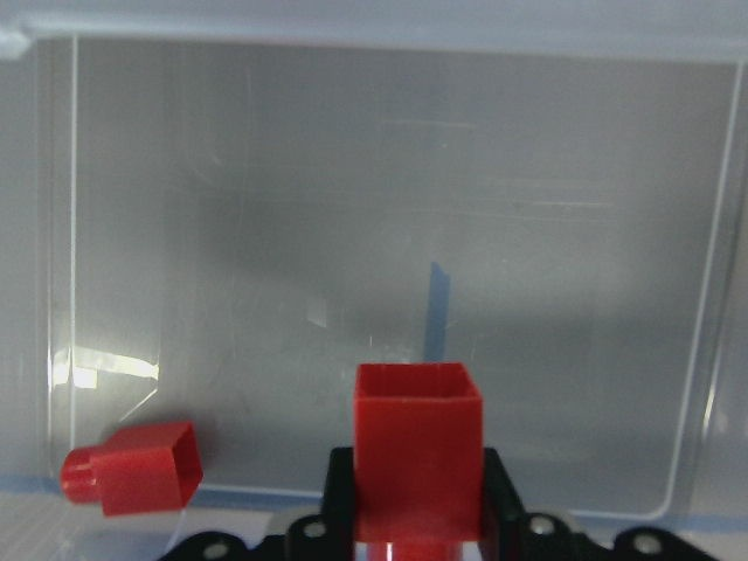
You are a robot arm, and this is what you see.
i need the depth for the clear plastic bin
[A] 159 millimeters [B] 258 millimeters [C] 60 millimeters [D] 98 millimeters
B
